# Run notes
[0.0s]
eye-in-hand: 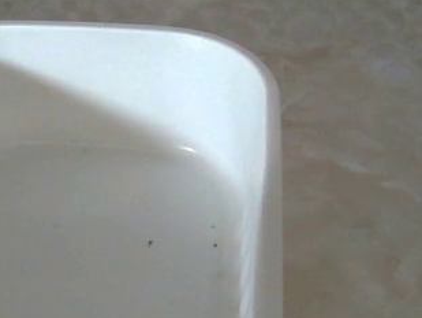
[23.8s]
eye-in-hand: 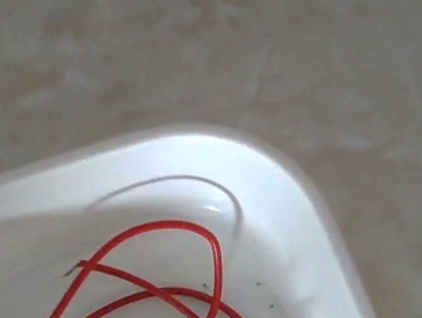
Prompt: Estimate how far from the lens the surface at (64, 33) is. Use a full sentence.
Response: The surface at (64, 33) sits 27.6 cm from the camera.

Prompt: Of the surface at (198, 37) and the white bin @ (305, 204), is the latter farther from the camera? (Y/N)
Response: N

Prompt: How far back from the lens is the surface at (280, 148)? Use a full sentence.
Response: The distance between the lens and the surface at (280, 148) is 25.3 cm.

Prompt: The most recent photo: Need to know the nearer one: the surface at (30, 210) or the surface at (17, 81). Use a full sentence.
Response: Of the surface at (17, 81) and the surface at (30, 210), the one nearer the lens is the surface at (30, 210).

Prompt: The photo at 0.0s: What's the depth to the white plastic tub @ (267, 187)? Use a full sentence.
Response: Looking through the camera, the white plastic tub @ (267, 187) is about 15.9 cm away.

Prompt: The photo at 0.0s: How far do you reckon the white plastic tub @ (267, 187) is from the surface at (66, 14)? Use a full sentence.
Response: The distance of the white plastic tub @ (267, 187) from the surface at (66, 14) is about 27.1 cm.

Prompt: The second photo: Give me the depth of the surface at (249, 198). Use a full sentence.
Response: The surface at (249, 198) appears at a camera distance of 20.8 cm.

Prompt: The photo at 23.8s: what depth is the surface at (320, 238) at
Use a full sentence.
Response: The camera sees the surface at (320, 238) at a depth of 17.6 cm.

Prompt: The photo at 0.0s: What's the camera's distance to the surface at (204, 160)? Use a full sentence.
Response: The surface at (204, 160) lies at roughly 25.0 cm from the camera.

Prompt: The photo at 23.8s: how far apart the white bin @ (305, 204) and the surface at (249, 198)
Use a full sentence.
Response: The direct distance between the white bin @ (305, 204) and the surface at (249, 198) works out to 3.5 cm.

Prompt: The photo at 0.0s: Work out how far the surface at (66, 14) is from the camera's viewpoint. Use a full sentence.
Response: The surface at (66, 14) is at a depth of 37.7 cm.

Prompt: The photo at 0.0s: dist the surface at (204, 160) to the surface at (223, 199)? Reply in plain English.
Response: Straight-line distance, the surface at (204, 160) to the surface at (223, 199): 2.3 cm.

